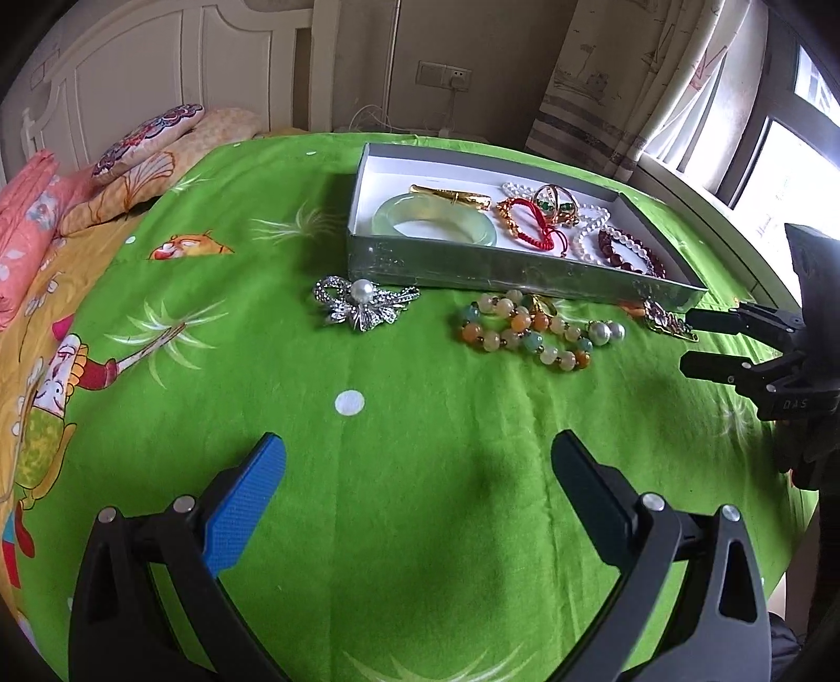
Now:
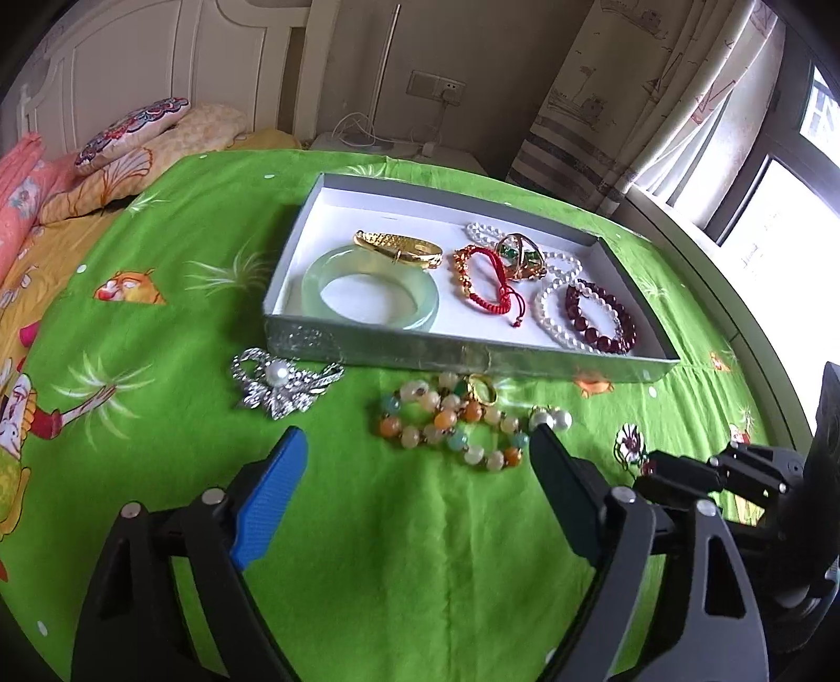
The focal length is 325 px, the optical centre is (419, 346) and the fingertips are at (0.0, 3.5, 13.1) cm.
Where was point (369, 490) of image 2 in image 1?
[460, 389]
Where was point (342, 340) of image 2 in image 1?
[421, 259]
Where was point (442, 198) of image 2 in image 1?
[477, 161]
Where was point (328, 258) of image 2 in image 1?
[392, 203]
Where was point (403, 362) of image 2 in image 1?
[475, 280]
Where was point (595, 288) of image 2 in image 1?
[623, 233]
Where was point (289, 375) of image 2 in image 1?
[373, 292]
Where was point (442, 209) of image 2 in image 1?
[478, 171]
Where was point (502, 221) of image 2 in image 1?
[533, 180]
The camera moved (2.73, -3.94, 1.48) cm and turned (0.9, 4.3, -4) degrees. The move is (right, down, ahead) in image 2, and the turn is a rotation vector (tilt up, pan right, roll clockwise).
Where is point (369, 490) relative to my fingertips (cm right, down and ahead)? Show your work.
Same point in image 1: (460, 389)
Lens distortion: too large to triangulate
Estimated depth: about 12.7 cm
Right of the camera: about -2.1 cm
Down from the camera: about 6.1 cm
Offset = (right, down, depth) - fingertips = (-2.1, 6.1, 12.7) - (0.0, 3.5, 13.1) = (-2.1, 2.6, -0.4) cm
Between the fingers? no
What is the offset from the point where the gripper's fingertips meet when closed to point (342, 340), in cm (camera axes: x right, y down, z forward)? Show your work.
Same point in image 1: (421, 259)
Lens distortion: small
With the camera's turn undone = (421, 259) rotated by (-0.9, -4.3, 4) degrees = (403, 264)
Disparity in y = 264 - 340 = -76 px
Pixels from centre = 264 - 346 = -82 px
Depth = (focal length * move down - pixels from centre * move ahead) / disparity = (325 * (-3.94) - (-82) * 1.48) / (-76) = (-1280.5 - (-121.36)) / (-76) = -1159.14 / (-76) = 15.3 cm
Right of the camera = (x - centre x) * depth / focal length = (342 - 419) * 15.3 / 325 = -3.6 cm
Down from the camera = (y - centre y) * depth / focal length = (340 - 346) * 15.3 / 325 = -0.3 cm
Offset = (right, down, depth) - fingertips = (-3.6, -0.3, 15.3) - (0.0, 3.5, 13.1) = (-3.6, -3.8, 2.2) cm
Between the fingers? no
